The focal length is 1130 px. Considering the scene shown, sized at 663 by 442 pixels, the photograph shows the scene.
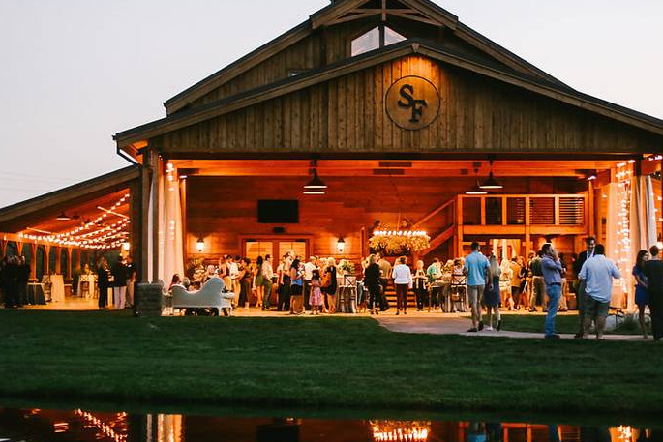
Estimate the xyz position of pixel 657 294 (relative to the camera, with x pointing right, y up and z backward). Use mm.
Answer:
(5362, -1212, -18329)

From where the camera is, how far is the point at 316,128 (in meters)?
25.2

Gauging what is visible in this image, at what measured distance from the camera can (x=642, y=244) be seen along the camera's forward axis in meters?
26.7

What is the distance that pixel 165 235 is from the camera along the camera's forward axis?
27.2 meters

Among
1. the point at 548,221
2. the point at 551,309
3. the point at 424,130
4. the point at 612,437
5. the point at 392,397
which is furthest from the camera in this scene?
the point at 548,221

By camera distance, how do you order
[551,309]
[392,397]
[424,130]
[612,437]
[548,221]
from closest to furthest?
[612,437]
[392,397]
[551,309]
[424,130]
[548,221]

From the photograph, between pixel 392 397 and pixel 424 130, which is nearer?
pixel 392 397

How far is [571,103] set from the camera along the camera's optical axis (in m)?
24.7

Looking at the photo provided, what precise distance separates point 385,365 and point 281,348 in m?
3.03

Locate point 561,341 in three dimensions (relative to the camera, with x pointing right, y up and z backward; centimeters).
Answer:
(362, -190, -1761)

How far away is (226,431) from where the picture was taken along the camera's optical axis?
34.0 ft

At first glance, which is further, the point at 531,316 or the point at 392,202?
the point at 392,202

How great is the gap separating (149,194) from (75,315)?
3505 mm

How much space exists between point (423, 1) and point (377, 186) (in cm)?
639

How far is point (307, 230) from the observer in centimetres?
3521

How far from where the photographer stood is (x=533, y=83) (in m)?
24.5

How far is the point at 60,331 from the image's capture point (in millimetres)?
20865

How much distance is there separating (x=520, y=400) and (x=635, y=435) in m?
2.04

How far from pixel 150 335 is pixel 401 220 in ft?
53.3

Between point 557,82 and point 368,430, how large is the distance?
69.2ft

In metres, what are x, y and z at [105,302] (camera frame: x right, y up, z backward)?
(-6.38, -2.30, -32.30)

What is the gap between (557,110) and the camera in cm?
2516

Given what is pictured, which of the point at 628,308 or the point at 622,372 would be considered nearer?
the point at 622,372
